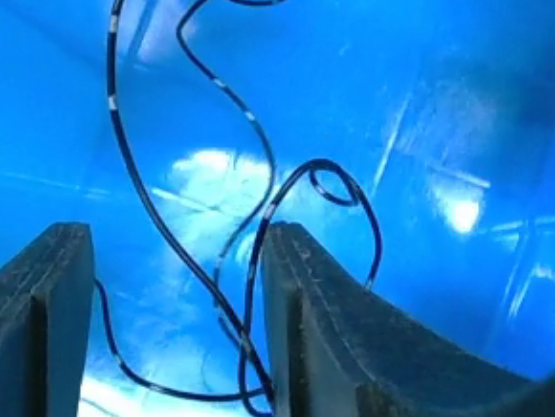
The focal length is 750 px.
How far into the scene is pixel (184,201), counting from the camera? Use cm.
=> 23 cm.
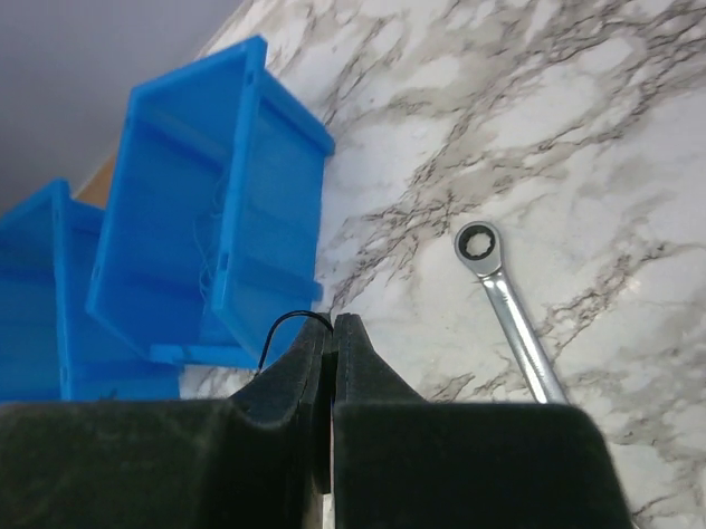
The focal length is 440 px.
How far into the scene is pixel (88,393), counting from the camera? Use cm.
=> 34 cm.
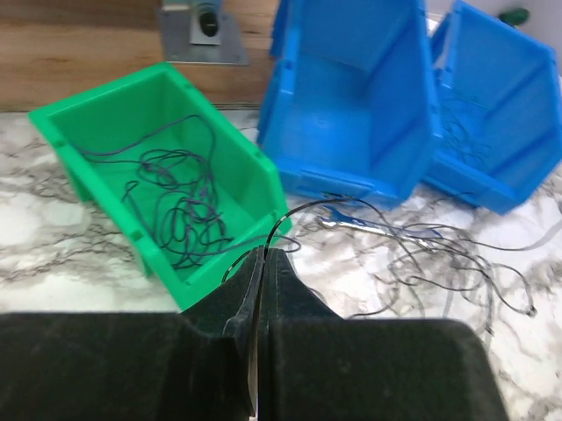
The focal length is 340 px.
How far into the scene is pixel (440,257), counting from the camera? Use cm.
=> 38 cm.
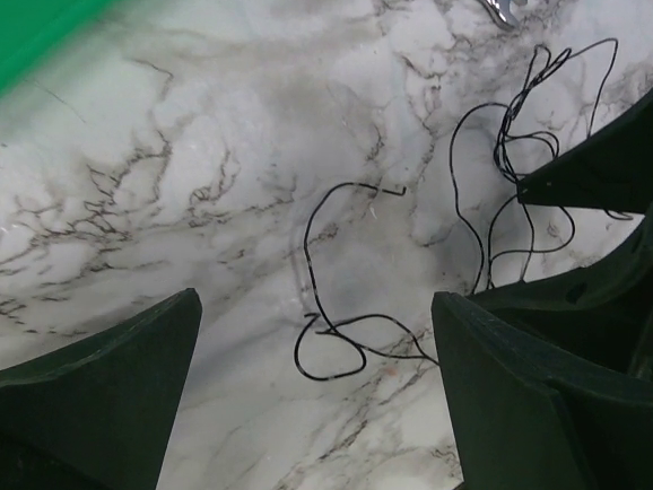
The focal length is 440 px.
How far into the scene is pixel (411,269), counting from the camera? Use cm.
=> 24 cm.
